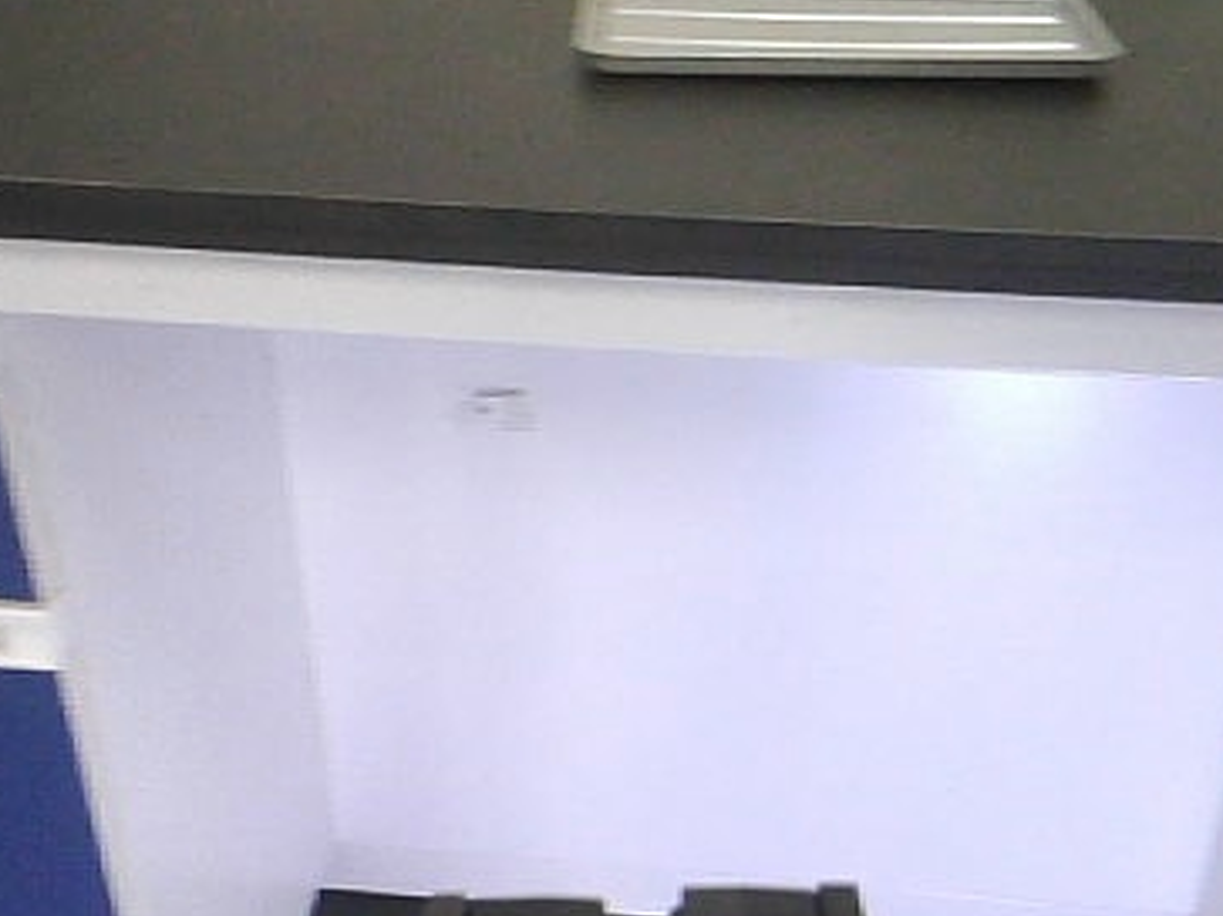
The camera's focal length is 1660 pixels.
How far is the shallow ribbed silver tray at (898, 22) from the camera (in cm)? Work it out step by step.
Real size ≈ 24.3 cm
Edge pixels: (578, 18), (1106, 26)
Size in the image = sqrt((1106 - 578)^2 + (26 - 18)^2) = 528 px
Distance from the camera = focal length * real size / size in the image = 1660 * 24.3 / 528 = 76.4 cm
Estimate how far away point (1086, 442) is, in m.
1.073
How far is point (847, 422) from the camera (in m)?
1.078
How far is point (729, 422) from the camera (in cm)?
108.6
